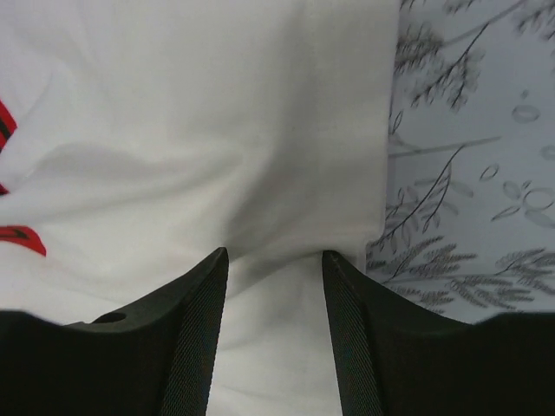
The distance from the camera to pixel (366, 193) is 5.3 inches.
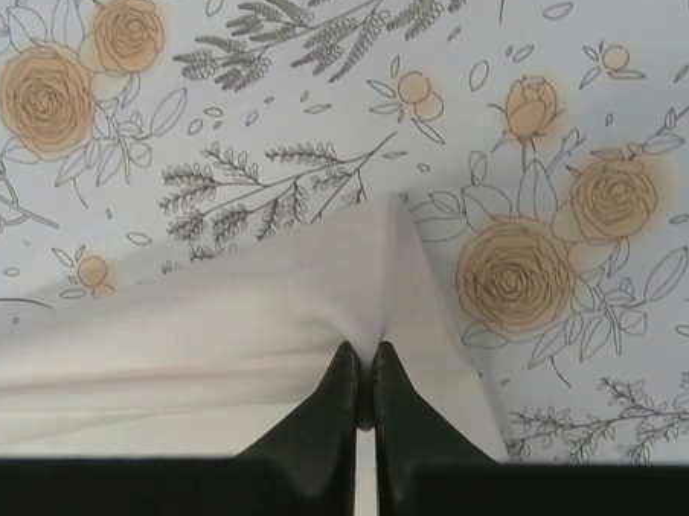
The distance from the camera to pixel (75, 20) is 8.7 inches.
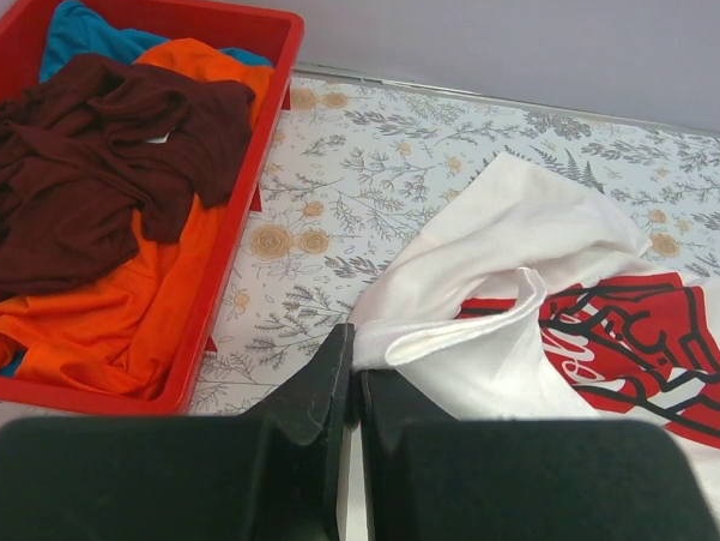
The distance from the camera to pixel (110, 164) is 15.8 inches.
